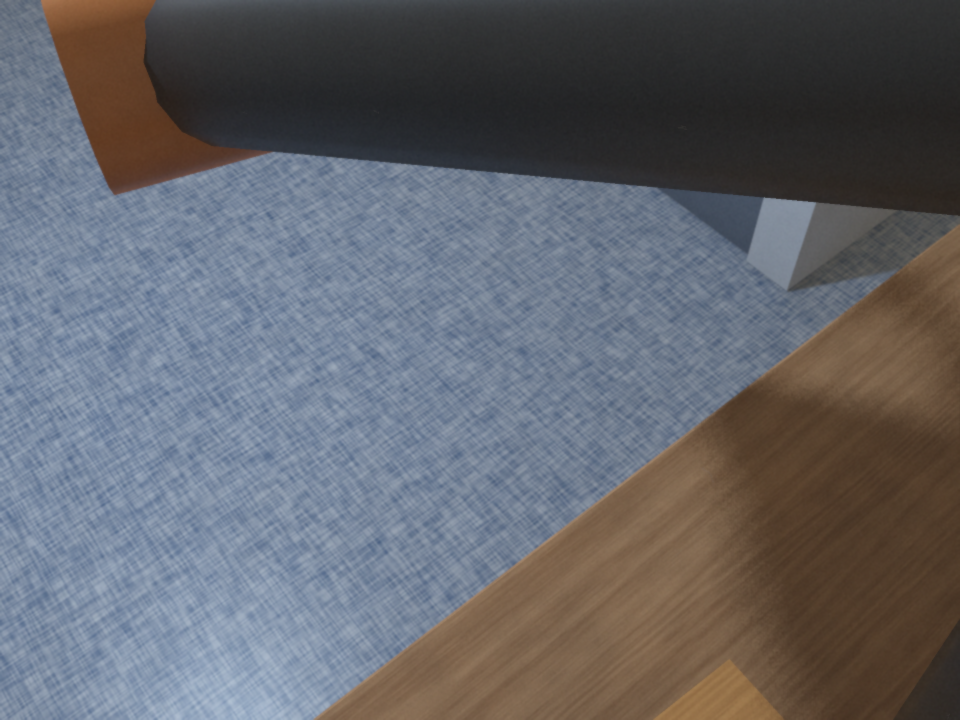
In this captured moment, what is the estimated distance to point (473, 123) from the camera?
0.742ft

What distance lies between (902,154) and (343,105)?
0.149 metres

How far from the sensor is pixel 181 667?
1.315m

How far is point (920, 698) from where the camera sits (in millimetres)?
257

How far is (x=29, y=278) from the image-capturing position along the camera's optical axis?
1732mm

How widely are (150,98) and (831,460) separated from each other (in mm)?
399

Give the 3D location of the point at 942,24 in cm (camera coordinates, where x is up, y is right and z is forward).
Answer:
(4.5, 6.2, 13.7)

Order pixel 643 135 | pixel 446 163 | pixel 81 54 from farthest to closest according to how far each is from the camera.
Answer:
pixel 81 54 > pixel 446 163 > pixel 643 135

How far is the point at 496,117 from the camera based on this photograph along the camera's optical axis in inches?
8.58

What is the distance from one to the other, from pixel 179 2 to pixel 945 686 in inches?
11.62

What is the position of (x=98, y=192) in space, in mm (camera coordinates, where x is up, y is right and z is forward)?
(304, -692, 1859)

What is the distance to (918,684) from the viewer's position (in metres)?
0.272

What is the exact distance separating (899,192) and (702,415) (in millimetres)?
1408

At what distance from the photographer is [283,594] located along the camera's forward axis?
1.374 m

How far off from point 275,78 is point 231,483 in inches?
49.73

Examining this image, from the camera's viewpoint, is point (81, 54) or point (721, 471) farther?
point (721, 471)

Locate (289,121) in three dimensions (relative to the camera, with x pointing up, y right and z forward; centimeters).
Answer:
(6.8, -5.4, 29.1)

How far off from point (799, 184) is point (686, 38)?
0.104 ft

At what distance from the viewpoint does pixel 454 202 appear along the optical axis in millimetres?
1828

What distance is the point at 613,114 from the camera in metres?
0.191

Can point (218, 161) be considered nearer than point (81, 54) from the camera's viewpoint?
No

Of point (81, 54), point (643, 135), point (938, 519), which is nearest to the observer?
point (643, 135)
